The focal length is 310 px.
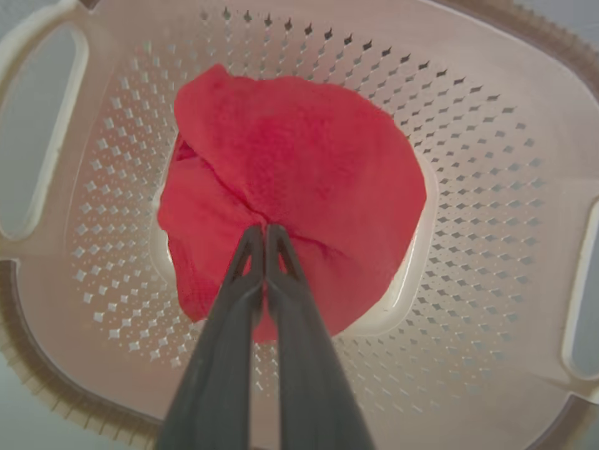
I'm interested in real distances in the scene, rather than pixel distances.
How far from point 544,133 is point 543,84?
0.036 m

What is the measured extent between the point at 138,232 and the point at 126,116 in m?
0.082

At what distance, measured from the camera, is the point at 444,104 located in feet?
0.760

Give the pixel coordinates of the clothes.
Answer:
[298,162]

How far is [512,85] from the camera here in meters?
0.195

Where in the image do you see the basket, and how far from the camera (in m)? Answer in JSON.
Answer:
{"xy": [498, 125], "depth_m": 0.227}

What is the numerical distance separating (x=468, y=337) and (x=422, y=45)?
211 mm

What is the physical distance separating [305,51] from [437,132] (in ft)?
0.425

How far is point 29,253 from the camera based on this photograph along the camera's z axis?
0.127m

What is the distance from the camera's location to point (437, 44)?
18.7 centimetres

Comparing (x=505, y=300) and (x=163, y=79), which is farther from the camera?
(x=505, y=300)

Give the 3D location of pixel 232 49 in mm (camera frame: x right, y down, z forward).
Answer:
(-45, -117, 199)

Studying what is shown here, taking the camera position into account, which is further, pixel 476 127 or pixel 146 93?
pixel 476 127

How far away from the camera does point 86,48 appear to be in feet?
0.443

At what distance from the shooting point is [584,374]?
0.577 ft

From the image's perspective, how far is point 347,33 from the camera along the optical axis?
0.190 m

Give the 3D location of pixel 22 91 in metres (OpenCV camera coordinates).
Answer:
(-0.280, -0.135, 0.278)

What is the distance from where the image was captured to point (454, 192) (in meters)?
0.297

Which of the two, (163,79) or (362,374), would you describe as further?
(362,374)
